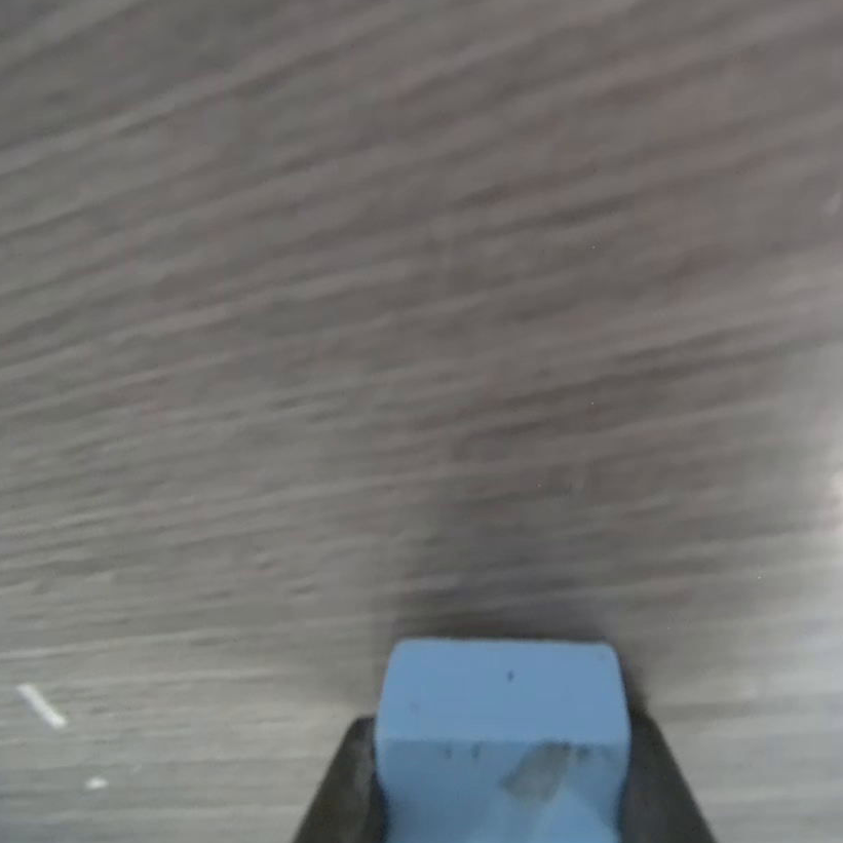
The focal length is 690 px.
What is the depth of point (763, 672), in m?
0.085
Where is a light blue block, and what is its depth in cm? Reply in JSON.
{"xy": [501, 724], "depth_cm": 7.6}
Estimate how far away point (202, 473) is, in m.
0.089
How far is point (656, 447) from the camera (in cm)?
7.5
